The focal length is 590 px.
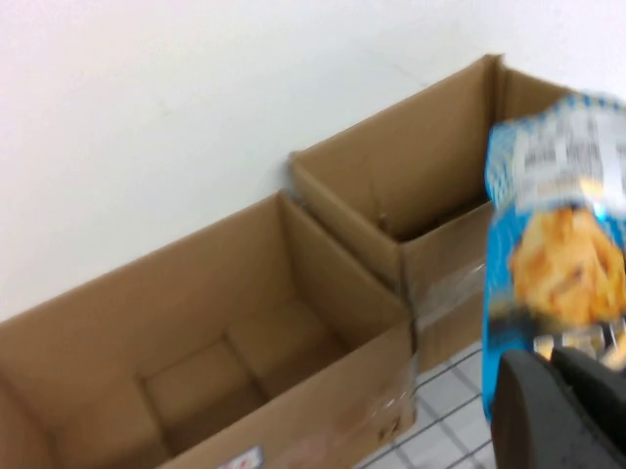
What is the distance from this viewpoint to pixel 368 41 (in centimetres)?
55.4

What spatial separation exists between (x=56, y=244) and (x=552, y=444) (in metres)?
0.48

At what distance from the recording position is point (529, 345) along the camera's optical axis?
0.30m

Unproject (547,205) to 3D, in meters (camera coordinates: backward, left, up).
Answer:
(-0.320, -0.128, 0.020)

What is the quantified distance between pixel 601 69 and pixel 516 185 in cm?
52.3

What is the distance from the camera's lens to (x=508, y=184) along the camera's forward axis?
0.35 m

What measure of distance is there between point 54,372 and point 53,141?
0.726ft

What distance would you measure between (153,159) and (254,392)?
0.24m

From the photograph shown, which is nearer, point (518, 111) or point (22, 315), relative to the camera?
point (22, 315)

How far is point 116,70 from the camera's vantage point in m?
0.45

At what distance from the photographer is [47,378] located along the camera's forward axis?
0.55 m

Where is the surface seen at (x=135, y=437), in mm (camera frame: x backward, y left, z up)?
(-556, 162, -183)

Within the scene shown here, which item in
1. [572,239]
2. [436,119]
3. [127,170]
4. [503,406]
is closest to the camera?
[503,406]

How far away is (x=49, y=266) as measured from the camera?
504 millimetres

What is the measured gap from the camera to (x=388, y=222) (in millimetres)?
674

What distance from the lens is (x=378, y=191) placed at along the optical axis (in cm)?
63.9

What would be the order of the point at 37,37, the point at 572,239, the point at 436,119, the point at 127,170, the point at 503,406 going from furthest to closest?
the point at 436,119, the point at 127,170, the point at 37,37, the point at 572,239, the point at 503,406

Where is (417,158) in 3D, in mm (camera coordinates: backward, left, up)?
(-647, -118, 92)

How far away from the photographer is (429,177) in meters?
0.67

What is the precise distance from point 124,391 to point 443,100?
44.3 centimetres

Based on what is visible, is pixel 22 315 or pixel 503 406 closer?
pixel 503 406

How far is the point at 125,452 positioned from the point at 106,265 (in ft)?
0.57
